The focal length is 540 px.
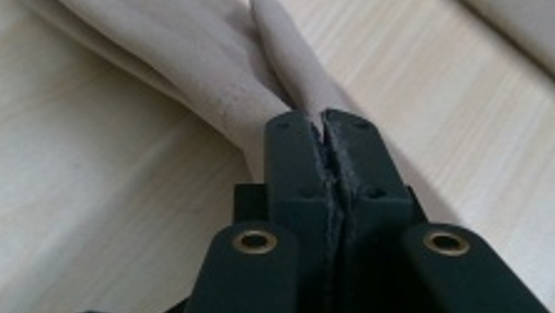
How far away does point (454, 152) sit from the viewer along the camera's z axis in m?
0.193

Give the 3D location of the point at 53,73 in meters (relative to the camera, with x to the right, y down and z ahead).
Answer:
(-0.070, -0.026, 0.165)

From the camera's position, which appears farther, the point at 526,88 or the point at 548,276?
the point at 526,88

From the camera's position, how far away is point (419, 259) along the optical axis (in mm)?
70

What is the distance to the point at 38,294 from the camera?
141mm

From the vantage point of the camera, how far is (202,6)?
0.175 m

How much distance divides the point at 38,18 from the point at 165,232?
0.082 m

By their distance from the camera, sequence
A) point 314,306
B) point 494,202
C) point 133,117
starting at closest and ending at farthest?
1. point 314,306
2. point 133,117
3. point 494,202

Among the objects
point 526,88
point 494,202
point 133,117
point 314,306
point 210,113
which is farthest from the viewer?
point 526,88

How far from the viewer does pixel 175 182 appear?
0.162 meters

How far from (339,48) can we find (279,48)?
0.039 meters

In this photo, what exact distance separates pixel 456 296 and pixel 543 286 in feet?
0.453

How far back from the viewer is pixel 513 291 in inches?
2.53

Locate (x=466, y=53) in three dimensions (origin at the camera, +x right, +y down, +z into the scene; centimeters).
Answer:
(7.6, -4.2, 21.5)

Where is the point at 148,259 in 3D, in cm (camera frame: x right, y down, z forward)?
(-3.6, 2.9, 15.2)

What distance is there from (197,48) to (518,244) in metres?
0.125

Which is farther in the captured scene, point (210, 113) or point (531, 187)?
point (531, 187)

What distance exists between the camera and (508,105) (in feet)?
0.686

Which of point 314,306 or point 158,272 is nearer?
point 314,306

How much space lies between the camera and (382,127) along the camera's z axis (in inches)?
7.46

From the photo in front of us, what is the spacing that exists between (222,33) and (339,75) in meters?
0.048

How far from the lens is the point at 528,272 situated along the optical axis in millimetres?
182

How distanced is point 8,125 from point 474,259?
0.446ft
